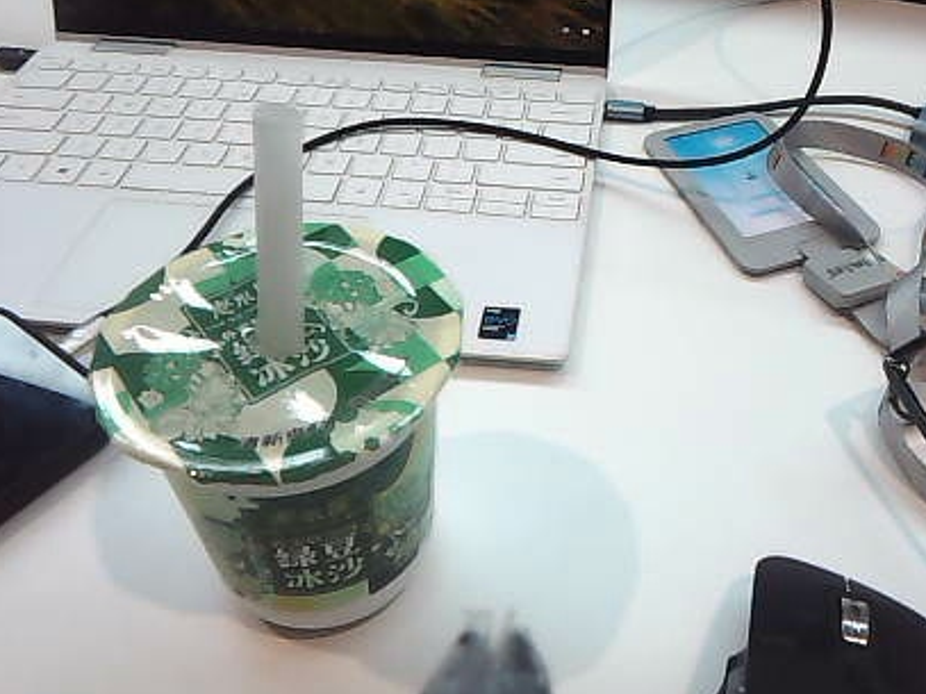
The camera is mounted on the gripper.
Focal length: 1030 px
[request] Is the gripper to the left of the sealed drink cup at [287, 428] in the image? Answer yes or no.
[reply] no
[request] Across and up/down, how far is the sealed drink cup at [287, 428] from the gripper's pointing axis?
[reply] Move 2.4 inches to the left and 3.1 inches down.
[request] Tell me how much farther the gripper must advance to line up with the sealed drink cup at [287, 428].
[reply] Looks like 4.6 inches.
